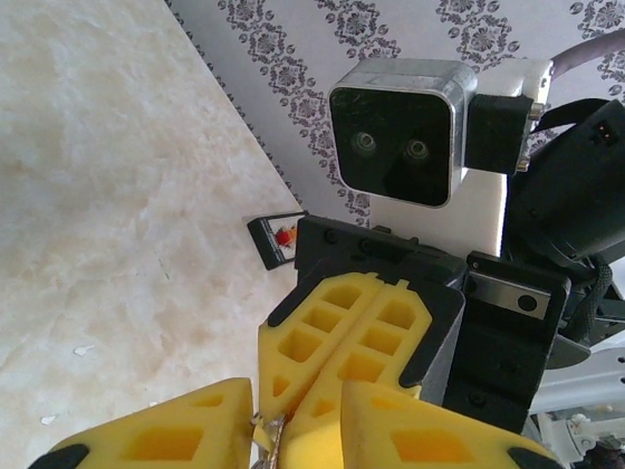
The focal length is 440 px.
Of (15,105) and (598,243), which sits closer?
(598,243)

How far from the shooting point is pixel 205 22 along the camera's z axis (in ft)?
2.32

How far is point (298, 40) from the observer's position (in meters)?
0.68

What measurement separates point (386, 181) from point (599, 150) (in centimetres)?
10.4

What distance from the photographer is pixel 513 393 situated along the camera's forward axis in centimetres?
15.9

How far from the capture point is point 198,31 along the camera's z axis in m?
0.72

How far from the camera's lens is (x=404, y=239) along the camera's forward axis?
17.2cm

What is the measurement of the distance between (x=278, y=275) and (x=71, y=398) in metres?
0.31

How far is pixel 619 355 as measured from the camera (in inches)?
15.86

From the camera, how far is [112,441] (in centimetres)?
6.4

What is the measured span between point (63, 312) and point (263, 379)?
0.26 metres

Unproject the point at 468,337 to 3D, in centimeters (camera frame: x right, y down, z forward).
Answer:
(5.8, 3.9, 16.6)

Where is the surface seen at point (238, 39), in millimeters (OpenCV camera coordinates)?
(-120, -314, 705)

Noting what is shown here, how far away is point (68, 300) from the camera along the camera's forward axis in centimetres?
32.2

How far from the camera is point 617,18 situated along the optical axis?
1.840ft

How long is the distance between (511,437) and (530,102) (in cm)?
9.6

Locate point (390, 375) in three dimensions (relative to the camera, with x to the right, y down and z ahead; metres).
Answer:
(0.021, 0.038, 0.119)

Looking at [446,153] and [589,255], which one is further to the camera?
[589,255]

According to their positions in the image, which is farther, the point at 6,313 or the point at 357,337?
the point at 6,313

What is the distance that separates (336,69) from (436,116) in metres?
0.59

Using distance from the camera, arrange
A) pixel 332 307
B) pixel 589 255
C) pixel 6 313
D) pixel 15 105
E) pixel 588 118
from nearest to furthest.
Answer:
pixel 332 307 < pixel 588 118 < pixel 589 255 < pixel 6 313 < pixel 15 105

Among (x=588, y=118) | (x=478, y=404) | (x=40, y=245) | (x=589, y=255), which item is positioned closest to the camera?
(x=478, y=404)

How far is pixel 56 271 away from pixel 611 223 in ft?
1.15
